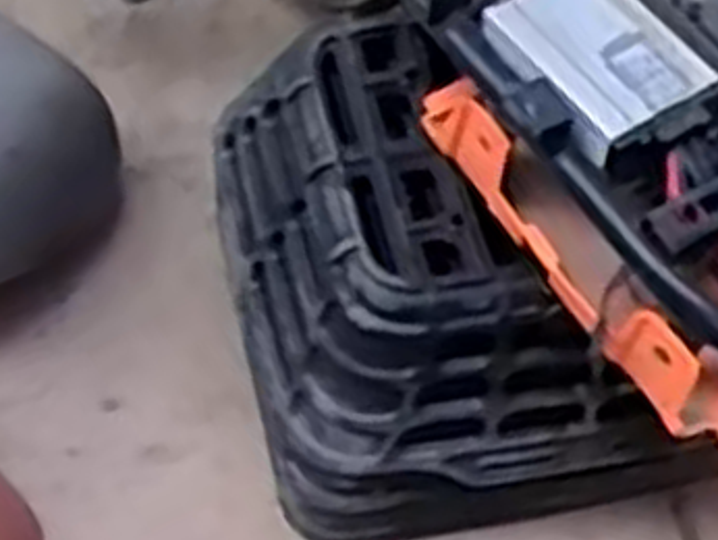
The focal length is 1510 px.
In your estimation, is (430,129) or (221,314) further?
(221,314)

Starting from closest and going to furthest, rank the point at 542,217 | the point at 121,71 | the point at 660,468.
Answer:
1. the point at 542,217
2. the point at 660,468
3. the point at 121,71

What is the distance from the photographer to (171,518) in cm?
88.8

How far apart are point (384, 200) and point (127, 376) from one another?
252mm

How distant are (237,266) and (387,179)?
0.13 m

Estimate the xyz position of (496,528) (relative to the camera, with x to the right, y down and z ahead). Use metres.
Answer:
(0.083, 0.157, 0.917)

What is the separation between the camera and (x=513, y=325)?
29.76 inches

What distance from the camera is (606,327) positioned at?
71.6cm

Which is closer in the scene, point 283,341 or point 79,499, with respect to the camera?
point 283,341

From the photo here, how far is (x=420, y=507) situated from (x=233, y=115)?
0.811 ft

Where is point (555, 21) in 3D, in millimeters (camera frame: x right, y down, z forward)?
(94, -119, 740)

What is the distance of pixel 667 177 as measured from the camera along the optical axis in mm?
715

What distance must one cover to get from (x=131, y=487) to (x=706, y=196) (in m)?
0.40

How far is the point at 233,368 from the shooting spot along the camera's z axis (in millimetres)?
937

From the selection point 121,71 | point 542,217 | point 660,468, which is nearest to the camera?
point 542,217

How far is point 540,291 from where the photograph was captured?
751 millimetres

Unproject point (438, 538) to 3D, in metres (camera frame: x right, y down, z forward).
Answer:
(0.048, 0.163, 0.913)

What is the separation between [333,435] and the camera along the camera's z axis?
2.615ft

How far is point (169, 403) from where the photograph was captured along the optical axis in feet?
3.05

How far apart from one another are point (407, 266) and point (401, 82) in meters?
0.12

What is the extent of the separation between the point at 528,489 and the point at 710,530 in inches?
5.21

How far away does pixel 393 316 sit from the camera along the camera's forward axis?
742mm

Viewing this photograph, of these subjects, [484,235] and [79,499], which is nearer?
[484,235]
